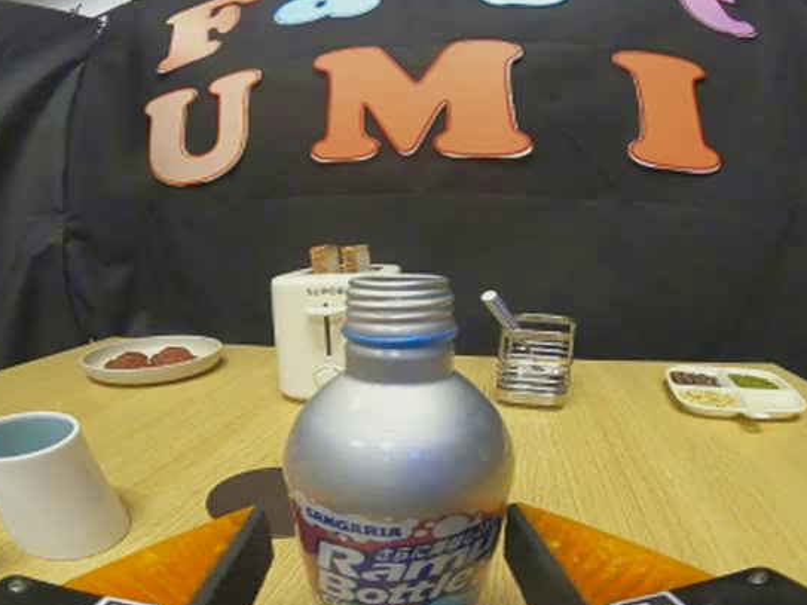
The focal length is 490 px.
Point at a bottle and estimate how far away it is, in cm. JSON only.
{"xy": [396, 466], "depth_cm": 11.5}
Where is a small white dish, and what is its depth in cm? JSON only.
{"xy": [125, 376], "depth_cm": 52.8}
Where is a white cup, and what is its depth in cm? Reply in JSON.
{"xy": [39, 476], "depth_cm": 19.1}
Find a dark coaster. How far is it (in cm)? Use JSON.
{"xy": [257, 488], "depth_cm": 31.9}
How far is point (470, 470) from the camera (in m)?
0.118
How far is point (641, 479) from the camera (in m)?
0.302
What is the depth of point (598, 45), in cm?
52.6
